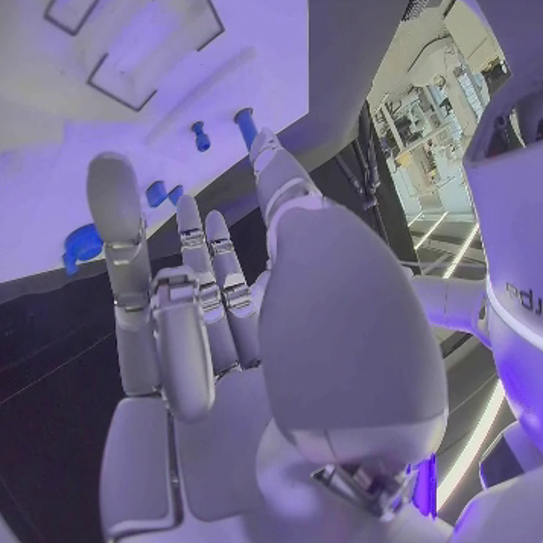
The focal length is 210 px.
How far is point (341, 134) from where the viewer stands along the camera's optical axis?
1.494 ft

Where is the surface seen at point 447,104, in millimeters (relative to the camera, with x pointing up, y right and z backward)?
(1890, 2599, -1886)

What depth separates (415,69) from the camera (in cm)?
150.6

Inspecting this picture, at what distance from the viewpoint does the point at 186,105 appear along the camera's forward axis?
132mm

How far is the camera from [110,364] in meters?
0.636

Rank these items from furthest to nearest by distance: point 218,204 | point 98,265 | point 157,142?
point 218,204 → point 98,265 → point 157,142

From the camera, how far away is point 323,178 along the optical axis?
0.680 m

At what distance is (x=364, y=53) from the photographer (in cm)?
17.7

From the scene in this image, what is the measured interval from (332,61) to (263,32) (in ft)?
0.367

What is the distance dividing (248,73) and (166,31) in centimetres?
8.9

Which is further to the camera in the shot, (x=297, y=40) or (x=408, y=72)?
(x=408, y=72)

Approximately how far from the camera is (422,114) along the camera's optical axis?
2.202m

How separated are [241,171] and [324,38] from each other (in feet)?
0.744

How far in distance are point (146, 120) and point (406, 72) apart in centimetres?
290.5

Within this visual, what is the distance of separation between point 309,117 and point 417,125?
11.008ft

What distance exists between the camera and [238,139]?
0.225 metres

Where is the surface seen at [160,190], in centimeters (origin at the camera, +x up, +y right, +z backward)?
(6.9, -12.4, -20.1)

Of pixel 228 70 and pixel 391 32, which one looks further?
pixel 391 32

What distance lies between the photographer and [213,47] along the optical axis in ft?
0.322

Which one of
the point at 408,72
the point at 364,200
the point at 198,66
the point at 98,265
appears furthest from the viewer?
the point at 408,72

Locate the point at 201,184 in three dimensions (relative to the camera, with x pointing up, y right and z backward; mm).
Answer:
(101, -105, -283)

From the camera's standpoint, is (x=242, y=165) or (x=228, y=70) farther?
(x=242, y=165)

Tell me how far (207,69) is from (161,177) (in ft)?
0.392
